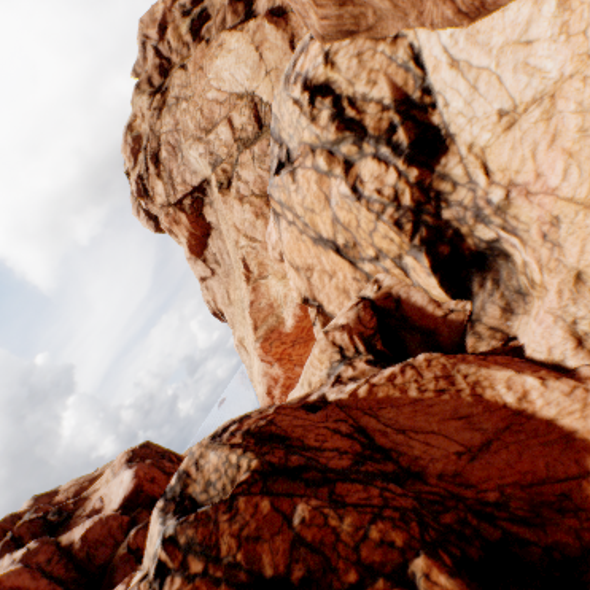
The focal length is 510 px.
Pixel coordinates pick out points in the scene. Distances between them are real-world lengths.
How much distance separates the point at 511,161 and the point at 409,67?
401 cm

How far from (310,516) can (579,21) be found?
9804 mm

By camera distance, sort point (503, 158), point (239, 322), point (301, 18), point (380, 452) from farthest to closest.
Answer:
point (239, 322) > point (301, 18) > point (503, 158) > point (380, 452)

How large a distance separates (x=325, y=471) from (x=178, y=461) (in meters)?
53.0

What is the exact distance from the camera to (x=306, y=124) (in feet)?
49.7

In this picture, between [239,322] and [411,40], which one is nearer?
[411,40]

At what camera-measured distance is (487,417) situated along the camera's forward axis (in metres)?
9.18

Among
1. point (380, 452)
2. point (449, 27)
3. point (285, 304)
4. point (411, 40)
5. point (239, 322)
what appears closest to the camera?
point (380, 452)

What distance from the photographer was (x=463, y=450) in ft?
28.7

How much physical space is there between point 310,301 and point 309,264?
1.55 m

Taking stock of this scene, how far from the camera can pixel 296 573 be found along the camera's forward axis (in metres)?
7.25

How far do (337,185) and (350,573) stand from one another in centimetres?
1012

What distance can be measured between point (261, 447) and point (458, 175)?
25.1 feet

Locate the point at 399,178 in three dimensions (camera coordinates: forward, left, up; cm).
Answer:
(1310, -253, 287)

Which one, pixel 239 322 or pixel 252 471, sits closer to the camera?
pixel 252 471

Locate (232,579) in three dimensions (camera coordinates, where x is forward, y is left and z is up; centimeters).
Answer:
(739, 95, -425)

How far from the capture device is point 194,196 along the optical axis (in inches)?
1313

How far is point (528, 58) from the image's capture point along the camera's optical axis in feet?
35.7

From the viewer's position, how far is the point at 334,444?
9.33m

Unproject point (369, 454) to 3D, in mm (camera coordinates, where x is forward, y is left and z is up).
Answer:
(9239, -1297, -2875)

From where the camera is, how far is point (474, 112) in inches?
471

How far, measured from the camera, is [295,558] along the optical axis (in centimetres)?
736
